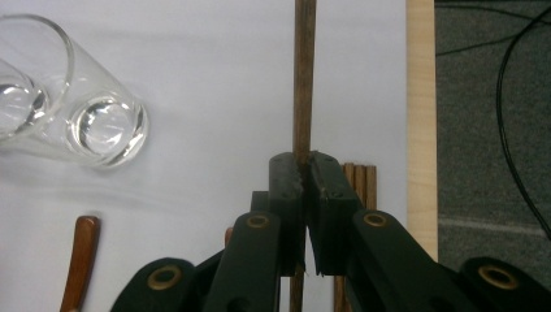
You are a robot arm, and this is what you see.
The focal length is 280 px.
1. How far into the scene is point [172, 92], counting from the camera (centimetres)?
Point [172, 92] sits about 22.9 cm away.
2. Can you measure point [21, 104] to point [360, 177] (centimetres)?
Just about 22.8 cm.
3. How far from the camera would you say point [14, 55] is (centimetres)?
Its depth is about 16.5 cm.
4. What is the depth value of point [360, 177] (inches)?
It's about 7.5 in away.
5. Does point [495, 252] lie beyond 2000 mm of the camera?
no
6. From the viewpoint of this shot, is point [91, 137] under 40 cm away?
yes
